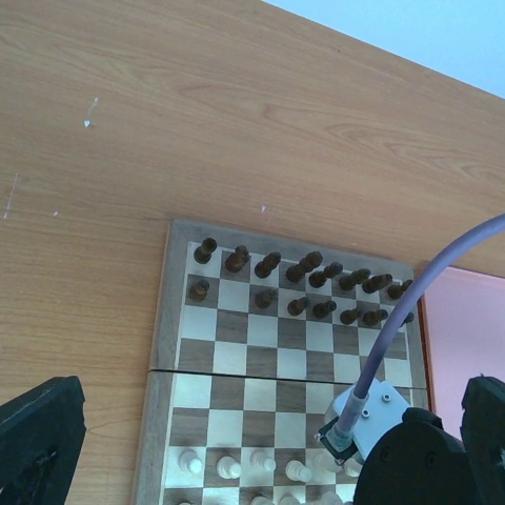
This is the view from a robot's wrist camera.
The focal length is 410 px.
In camera terms, does the TCP go up or down to point at the cream-white pawn at (x=297, y=470)?
Answer: down
left or right of the jaws: the cream-white pawn at (x=297, y=470)
Answer: right
Check: the board at (x=245, y=374) lies to the left of the end effector? (yes/no)
Answer: yes
Ignoring left-right and up-down, how far ahead of the fingers along the gripper's axis is the cream-white pawn at (x=297, y=470) (m)? No need to be exact. Just the number.
Answer: 0.17
How far past the fingertips, in the pointing direction, is the board at (x=245, y=374) (m)? No need to be exact. Just the number.
Answer: 0.22
